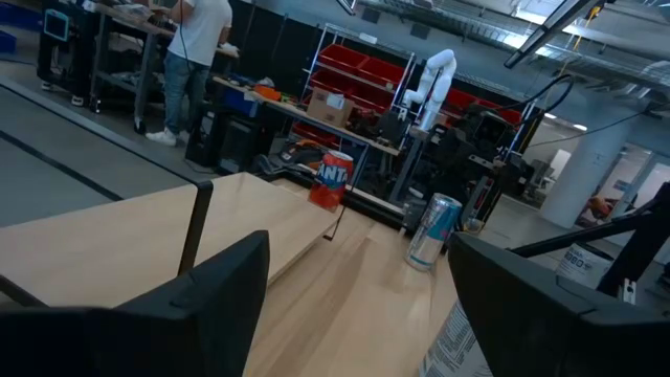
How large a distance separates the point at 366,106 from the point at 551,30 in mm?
1915

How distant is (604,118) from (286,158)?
4409 mm

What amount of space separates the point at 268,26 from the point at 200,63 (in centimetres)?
130.2

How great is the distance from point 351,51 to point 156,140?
7.214 ft

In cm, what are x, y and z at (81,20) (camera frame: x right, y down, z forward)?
(-247.3, -165.4, 323.6)

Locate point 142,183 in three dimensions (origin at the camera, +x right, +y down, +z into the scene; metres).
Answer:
(-1.436, -0.060, 2.488)

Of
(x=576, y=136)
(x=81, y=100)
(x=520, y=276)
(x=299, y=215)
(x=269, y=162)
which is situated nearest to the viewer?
(x=520, y=276)

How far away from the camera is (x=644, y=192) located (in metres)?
4.230

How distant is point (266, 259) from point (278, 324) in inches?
11.14

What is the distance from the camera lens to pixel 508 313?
3.09 inches

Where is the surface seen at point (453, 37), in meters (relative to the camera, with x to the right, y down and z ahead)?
(1.553, -2.064, 4.496)

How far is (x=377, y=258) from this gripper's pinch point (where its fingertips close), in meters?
0.494

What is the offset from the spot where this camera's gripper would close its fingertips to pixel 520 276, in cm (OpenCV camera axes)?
(3.0, 0.0, -3.5)

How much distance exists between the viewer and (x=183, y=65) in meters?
2.915

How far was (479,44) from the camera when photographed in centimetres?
446.3

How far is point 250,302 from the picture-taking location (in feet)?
0.282

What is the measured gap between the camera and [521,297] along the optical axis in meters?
0.074

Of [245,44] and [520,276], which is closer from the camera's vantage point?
[520,276]

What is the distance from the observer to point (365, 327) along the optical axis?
401mm

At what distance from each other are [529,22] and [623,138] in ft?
6.192

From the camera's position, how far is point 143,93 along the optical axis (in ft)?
10.759

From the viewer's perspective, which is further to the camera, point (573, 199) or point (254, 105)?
point (573, 199)

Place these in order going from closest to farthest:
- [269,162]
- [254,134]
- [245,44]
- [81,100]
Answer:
[269,162] < [254,134] < [81,100] < [245,44]

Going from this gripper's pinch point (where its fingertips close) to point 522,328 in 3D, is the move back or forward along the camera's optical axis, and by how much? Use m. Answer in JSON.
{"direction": "back", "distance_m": 0.036}

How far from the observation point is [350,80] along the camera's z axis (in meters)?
3.714

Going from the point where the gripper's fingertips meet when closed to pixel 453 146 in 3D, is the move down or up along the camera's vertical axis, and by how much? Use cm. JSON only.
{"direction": "up", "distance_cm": 9.4}

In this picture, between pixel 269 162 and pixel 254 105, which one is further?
pixel 254 105
